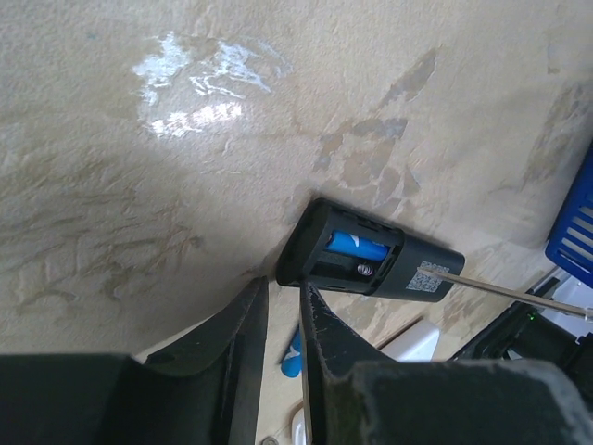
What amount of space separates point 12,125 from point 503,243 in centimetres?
34.7

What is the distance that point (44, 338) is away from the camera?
0.344ft

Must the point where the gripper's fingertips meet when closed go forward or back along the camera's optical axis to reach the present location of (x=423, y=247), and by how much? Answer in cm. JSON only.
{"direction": "forward", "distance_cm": 4.7}

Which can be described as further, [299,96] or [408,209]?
[408,209]

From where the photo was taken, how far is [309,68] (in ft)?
0.375

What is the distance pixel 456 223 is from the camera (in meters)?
0.240

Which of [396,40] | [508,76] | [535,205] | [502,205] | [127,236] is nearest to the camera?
[127,236]

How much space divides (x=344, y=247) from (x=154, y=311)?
78 millimetres

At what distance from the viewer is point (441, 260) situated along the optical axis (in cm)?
21.2

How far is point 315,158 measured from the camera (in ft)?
0.442

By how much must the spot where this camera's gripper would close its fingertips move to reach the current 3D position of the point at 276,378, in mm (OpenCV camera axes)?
(-6, 59, 49)

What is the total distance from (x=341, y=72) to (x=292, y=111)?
23 millimetres

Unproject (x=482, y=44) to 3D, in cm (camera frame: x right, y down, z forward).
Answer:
(8.2, -8.2, 16.2)

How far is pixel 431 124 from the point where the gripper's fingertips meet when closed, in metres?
0.101

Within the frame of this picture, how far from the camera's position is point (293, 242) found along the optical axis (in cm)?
14.8

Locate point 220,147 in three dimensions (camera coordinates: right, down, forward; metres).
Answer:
(-0.025, -0.024, 0.109)

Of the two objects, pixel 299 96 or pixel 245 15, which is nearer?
pixel 245 15

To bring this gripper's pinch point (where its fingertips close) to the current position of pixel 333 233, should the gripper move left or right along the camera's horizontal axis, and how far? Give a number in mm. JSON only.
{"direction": "right", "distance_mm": 21}

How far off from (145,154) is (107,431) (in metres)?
0.081

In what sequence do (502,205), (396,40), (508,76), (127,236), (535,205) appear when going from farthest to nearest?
(535,205), (502,205), (508,76), (396,40), (127,236)

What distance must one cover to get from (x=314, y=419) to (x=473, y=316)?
0.383 m

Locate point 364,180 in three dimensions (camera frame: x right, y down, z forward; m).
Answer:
(0.027, -0.020, 0.159)

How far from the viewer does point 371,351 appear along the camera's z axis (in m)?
0.077

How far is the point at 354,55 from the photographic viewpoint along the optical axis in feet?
0.402

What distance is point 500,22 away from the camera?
16.3cm

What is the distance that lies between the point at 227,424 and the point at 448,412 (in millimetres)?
43

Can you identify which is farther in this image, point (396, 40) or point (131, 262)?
point (396, 40)
